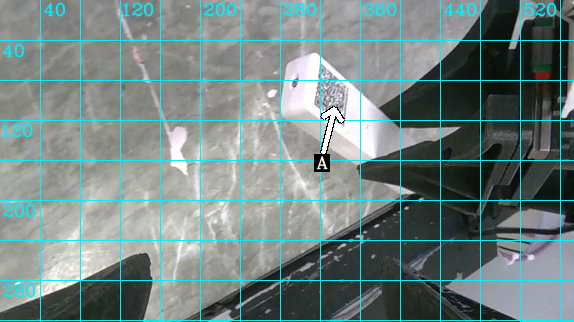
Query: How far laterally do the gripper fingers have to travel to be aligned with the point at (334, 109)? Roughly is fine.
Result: 3 centimeters right.
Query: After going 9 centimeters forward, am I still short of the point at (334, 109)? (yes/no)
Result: Yes.
